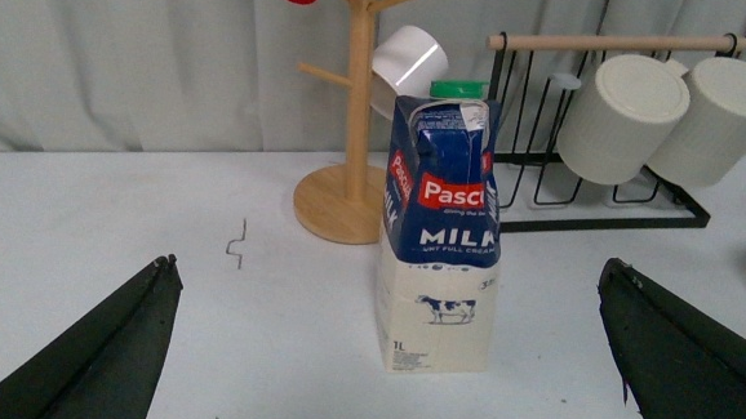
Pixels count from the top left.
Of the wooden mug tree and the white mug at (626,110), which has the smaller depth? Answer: white mug
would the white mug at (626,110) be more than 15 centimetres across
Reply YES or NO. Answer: NO
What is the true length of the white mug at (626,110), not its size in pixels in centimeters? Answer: 11.9
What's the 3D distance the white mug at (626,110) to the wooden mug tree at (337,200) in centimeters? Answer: 26.8
